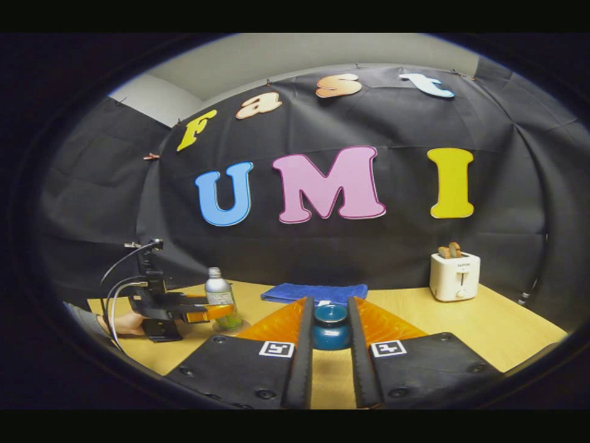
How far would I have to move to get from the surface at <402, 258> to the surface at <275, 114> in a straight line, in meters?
0.803m

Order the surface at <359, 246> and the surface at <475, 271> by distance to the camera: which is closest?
the surface at <475, 271>

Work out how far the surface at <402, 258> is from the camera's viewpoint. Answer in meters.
0.525m

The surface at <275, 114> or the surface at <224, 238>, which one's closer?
the surface at <275, 114>

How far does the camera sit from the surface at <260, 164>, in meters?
0.704m

